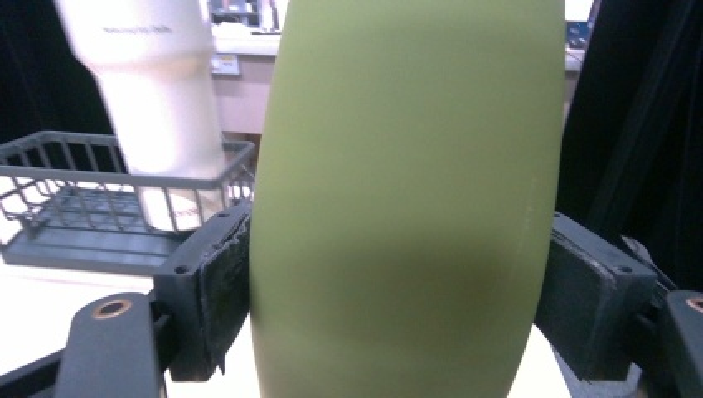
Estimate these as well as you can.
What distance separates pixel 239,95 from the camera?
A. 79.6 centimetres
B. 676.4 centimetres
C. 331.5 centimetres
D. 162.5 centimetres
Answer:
D.
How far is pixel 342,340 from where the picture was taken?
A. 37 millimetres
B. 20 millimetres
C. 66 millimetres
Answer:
C.
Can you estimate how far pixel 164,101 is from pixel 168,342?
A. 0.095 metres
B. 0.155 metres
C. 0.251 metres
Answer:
C.
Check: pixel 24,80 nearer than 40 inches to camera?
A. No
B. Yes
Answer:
A.
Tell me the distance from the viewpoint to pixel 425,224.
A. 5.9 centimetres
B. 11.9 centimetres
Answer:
A.
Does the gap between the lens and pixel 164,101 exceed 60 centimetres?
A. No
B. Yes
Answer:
A.
